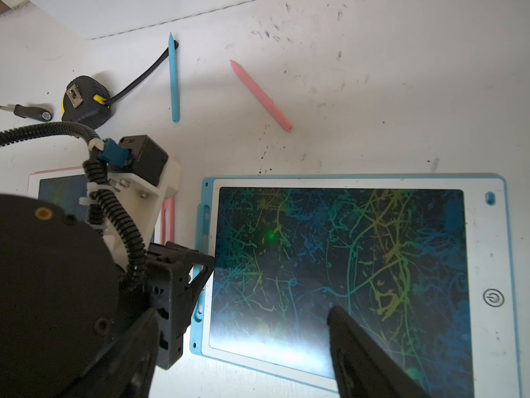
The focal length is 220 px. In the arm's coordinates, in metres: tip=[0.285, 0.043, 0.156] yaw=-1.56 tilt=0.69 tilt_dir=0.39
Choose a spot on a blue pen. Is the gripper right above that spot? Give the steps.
Blue pen: at (170, 46)
Spot straight below the gripper: (280, 273)
Error right in the image: about -0.141 m
Error up in the image: about 0.275 m
Image right, in the arm's axes = (cos(yaw), sin(yaw)) = (cos(-1.56), sin(-1.56)) = (0.011, -1.000)
Image up, in the arm's axes = (-sin(yaw), cos(yaw)) = (1.000, 0.011)
Move = error right * image right + error up * image up = -0.141 * (0.011, -1.000) + 0.275 * (1.000, 0.011) = (0.273, 0.144) m
New position = tip + move = (0.285, 0.043) + (0.273, 0.144) = (0.558, 0.187) m
Distance to move = sqrt(0.273^2 + 0.144^2) = 0.309 m
Lined up (within 0.02 m)? 0.309 >= 0.02, so no
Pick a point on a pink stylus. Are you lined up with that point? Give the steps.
Pink stylus: at (241, 73)
Spot straight below the gripper: (280, 273)
Error right in the image: about -0.042 m
Error up in the image: about 0.219 m
Image right, in the arm's axes = (cos(yaw), sin(yaw)) = (cos(-1.56), sin(-1.56)) = (0.011, -1.000)
Image up, in the arm's axes = (-sin(yaw), cos(yaw)) = (1.000, 0.011)
Move = error right * image right + error up * image up = -0.042 * (0.011, -1.000) + 0.219 * (1.000, 0.011) = (0.219, 0.044) m
New position = tip + move = (0.285, 0.043) + (0.219, 0.044) = (0.504, 0.087) m
Distance to move = sqrt(0.219^2 + 0.044^2) = 0.223 m
Lined up (within 0.02 m)? 0.223 >= 0.02, so no
